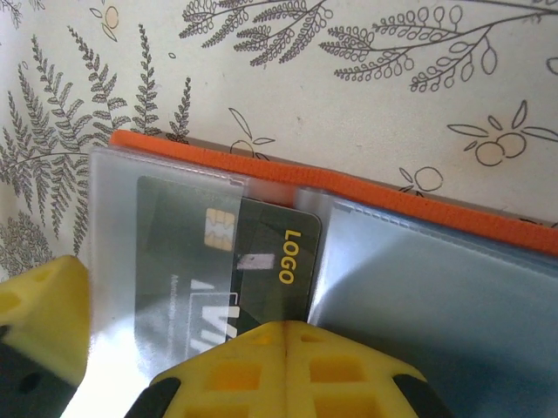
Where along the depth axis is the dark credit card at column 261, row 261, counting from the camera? about 3.6 inches
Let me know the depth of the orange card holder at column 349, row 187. about 3.2 inches
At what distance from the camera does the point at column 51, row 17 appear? about 5.5 inches
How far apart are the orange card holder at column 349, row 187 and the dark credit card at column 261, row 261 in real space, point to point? about 1.2 inches
